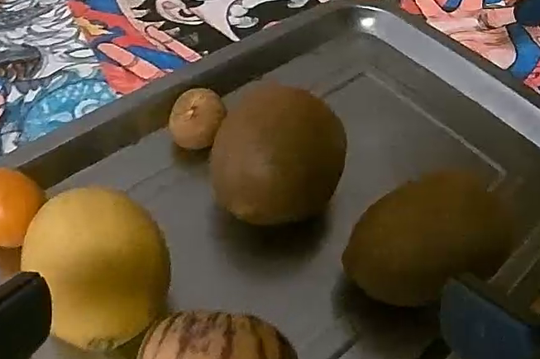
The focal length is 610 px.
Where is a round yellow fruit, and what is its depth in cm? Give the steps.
Location: (91, 241)
Endpoints: (65, 191), (131, 337)
Size in the image = √((131 − 65)² + (337 − 191)²) = 160 px
Physical size ≈ 5.7 cm
Distance = focal length × physical size / size in the image = 610 × 5.7 / 160 = 21.7 cm
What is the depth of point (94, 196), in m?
0.217
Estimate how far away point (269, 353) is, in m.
0.182
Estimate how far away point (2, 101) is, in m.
0.315
